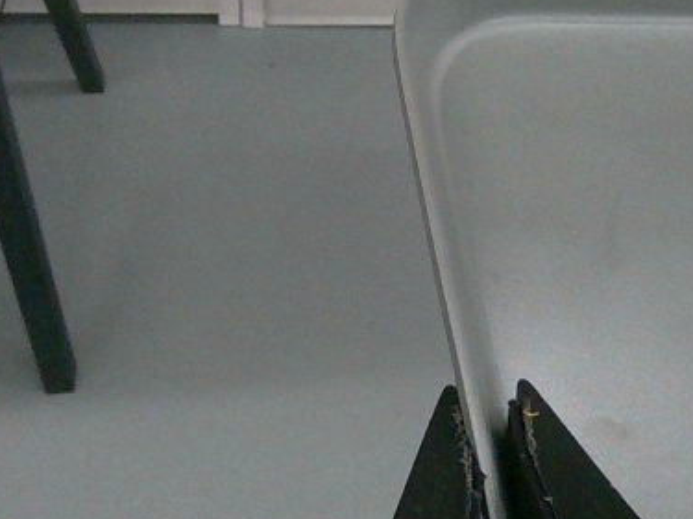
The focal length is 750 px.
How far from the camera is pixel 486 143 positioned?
0.13 m

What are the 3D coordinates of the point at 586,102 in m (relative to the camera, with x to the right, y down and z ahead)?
(0.046, -0.031, 0.140)

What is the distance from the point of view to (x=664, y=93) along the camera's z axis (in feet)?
0.47

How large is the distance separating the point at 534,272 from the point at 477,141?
0.094 feet

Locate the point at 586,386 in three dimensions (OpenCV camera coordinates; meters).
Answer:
(0.035, 0.019, 0.108)

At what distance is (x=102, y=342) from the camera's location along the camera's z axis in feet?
3.44

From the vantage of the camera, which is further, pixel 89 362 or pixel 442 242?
pixel 89 362

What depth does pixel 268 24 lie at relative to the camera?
4.813ft

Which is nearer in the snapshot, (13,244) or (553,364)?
(553,364)

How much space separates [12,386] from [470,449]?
1036 millimetres

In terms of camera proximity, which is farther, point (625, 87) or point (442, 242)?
point (625, 87)

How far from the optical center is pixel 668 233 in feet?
0.40

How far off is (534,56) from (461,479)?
0.10 metres

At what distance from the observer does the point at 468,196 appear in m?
0.13

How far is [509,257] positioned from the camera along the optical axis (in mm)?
120

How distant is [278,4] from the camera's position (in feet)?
4.67

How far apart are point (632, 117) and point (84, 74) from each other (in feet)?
4.17

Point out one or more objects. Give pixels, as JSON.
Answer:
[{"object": "floor", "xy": [185, 252]}]
